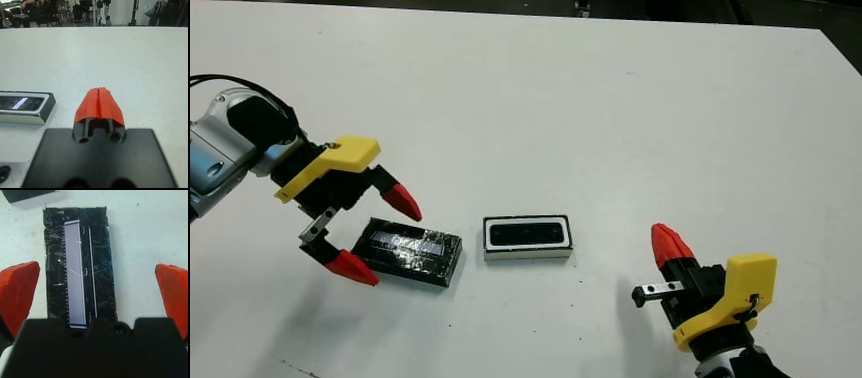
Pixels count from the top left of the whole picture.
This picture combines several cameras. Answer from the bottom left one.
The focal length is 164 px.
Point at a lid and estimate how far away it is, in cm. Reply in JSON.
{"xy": [76, 271], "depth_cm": 13.0}
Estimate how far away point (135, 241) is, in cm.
17.3
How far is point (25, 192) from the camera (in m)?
0.16
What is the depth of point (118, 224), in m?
0.17
